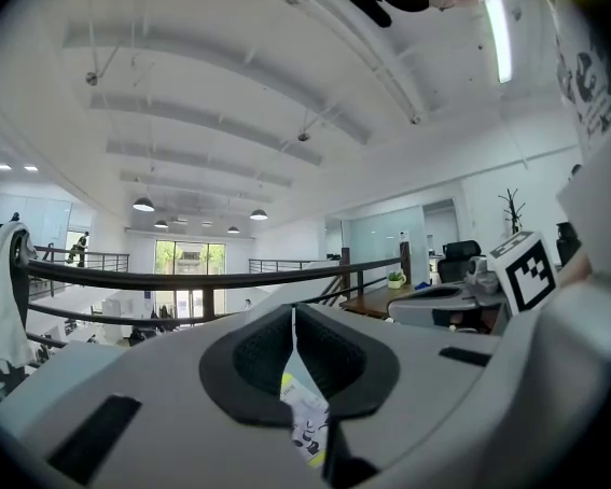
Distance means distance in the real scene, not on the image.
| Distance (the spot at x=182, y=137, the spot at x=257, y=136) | 1.91 m |
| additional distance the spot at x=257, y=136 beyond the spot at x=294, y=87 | 1.24 m |
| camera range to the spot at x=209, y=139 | 3.13 m |
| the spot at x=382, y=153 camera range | 3.31 m |
